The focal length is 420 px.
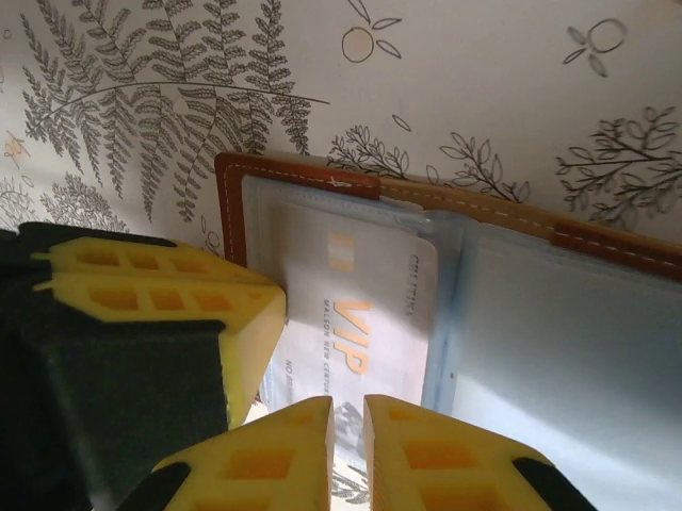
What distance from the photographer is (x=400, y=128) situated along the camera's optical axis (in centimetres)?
10.3

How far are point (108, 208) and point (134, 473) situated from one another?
0.125 metres

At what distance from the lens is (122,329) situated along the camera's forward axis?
82 millimetres

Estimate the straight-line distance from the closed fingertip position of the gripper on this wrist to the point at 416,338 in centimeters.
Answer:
2.9

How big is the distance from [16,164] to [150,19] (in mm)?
135

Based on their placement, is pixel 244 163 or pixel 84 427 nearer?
pixel 84 427

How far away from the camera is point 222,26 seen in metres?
0.117

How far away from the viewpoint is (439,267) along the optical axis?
101mm

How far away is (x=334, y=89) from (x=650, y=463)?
0.117 m

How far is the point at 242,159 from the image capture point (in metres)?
0.129

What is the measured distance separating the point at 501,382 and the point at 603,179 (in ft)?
0.173

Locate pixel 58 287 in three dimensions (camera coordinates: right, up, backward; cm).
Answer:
(-6.1, -0.7, -8.7)

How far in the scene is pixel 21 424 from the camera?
81mm

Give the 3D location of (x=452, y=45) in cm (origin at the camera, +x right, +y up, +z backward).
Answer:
(2.4, 4.6, -9.0)

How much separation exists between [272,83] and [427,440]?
9.8 centimetres

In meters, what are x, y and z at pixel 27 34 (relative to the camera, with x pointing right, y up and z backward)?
(-0.125, 0.087, -0.162)

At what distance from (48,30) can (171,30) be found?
67 millimetres

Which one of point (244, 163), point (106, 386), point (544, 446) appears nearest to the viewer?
point (106, 386)

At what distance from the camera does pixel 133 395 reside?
87 mm

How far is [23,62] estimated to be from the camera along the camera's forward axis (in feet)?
0.560

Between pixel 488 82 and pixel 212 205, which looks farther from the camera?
pixel 212 205

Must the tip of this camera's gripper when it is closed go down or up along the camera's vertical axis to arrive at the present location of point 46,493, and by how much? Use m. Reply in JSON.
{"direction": "down", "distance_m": 0.020}

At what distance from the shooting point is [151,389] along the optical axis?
89 mm

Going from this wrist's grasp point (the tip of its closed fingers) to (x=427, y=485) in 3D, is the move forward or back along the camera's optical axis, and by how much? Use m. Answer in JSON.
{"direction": "back", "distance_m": 0.036}

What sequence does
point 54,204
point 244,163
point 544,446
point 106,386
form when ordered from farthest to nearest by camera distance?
1. point 54,204
2. point 244,163
3. point 544,446
4. point 106,386

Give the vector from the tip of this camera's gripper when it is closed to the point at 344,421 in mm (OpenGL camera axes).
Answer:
(-1, -21, -49)
